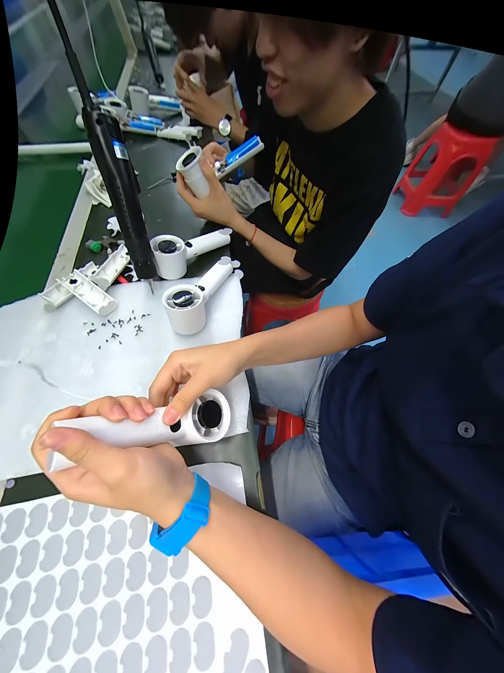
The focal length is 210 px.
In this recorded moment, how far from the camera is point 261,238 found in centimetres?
50.0

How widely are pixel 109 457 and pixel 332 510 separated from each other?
1.358 ft

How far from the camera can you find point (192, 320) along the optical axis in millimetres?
339

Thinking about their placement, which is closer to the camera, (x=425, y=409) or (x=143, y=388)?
(x=425, y=409)

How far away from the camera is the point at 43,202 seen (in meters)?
0.573

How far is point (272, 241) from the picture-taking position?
524 millimetres

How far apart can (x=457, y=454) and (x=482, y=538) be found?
0.171 ft

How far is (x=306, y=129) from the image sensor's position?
418mm

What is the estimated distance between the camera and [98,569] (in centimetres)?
22.4

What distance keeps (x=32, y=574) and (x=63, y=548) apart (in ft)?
0.098

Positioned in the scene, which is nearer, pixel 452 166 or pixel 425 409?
pixel 425 409

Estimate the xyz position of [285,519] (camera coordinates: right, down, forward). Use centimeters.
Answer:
(6.3, 34.1, 39.6)

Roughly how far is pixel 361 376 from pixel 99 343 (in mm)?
416

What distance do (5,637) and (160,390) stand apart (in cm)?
26.6

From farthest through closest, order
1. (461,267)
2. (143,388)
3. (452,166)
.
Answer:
(452,166) → (143,388) → (461,267)

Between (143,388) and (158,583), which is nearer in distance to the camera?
(158,583)

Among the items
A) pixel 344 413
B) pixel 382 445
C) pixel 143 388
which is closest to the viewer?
pixel 382 445

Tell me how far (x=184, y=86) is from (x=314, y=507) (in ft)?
3.747

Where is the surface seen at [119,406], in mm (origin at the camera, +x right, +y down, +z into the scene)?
(-114, 60, 183)

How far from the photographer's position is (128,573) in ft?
0.738

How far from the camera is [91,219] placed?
0.466m

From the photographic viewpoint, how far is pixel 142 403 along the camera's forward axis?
199mm

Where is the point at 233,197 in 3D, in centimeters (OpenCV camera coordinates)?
(-7.6, -57.5, 88.1)
